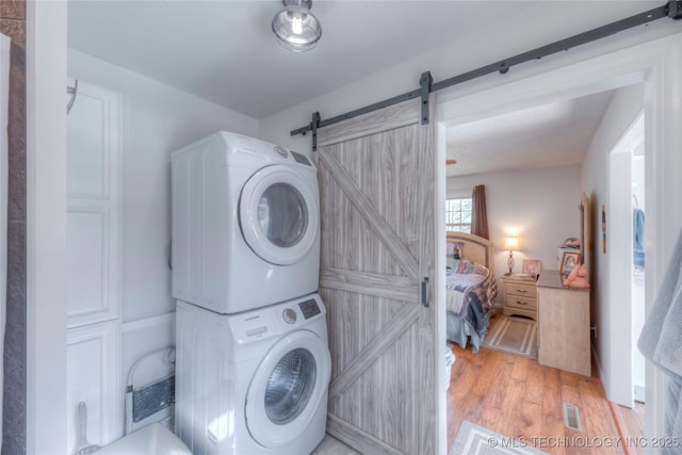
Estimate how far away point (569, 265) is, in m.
3.343
